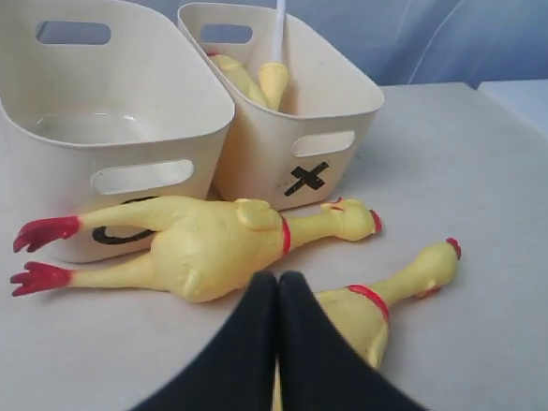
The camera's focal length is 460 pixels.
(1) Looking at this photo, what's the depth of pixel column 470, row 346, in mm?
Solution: 462mm
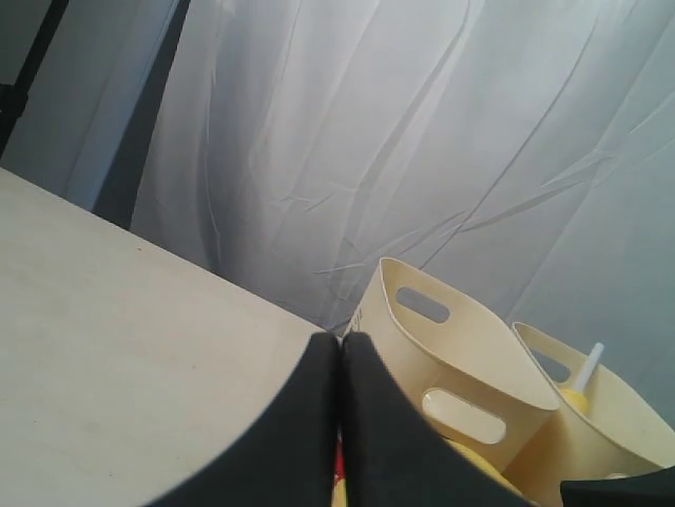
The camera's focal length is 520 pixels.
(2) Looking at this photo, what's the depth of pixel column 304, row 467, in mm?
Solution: 67mm
